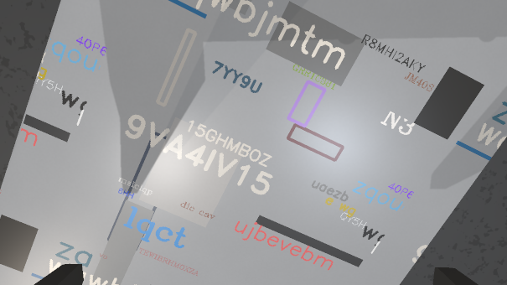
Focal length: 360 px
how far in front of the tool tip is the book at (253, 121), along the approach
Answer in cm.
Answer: 3.0 cm
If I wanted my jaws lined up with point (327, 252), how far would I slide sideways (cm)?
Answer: 2.8 cm right
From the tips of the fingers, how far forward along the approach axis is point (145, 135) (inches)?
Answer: 1.2 in
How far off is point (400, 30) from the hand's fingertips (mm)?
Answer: 88 mm
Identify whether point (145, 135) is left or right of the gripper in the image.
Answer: Left
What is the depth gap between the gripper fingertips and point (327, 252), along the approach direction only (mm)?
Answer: 35 mm
